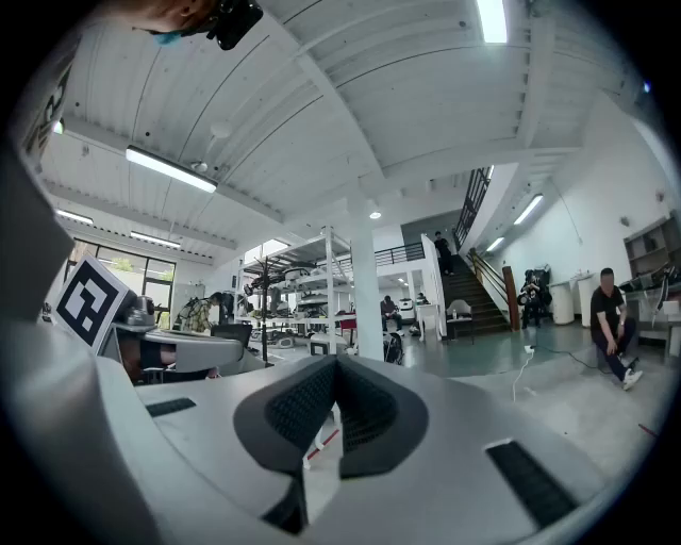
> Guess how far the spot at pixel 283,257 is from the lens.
About 6.3 feet.
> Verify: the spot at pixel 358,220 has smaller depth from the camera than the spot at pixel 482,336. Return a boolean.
True
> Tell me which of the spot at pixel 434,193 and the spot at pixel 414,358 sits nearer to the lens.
The spot at pixel 414,358.
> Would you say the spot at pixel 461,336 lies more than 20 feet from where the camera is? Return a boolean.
False
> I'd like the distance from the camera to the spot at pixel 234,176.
About 5.5 feet.
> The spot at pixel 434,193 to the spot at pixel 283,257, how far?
About 23.2 feet.
